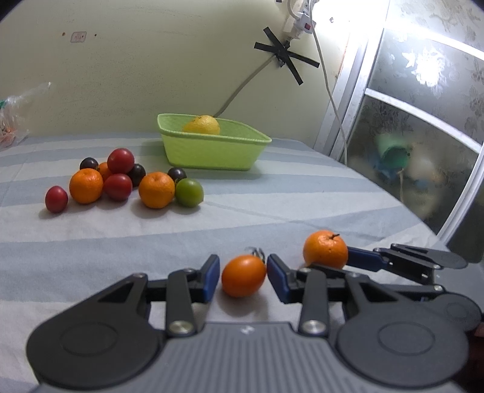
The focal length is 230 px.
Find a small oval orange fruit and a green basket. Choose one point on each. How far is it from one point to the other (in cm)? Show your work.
Small oval orange fruit: at (243, 276), depth: about 13.5 cm
Green basket: at (212, 151), depth: about 29.8 cm
Offset across the image: about 12.8 cm
Depth offset = 29.8 - 13.5 = 16.3 cm
Total distance = sqrt(offset across the image^2 + depth offset^2) = sqrt(12.8^2 + 16.3^2) = 20.7 cm
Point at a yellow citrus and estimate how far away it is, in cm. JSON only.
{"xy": [202, 124], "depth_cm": 33.0}
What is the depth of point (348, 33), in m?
0.529
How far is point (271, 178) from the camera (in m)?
0.348
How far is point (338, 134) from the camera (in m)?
0.710
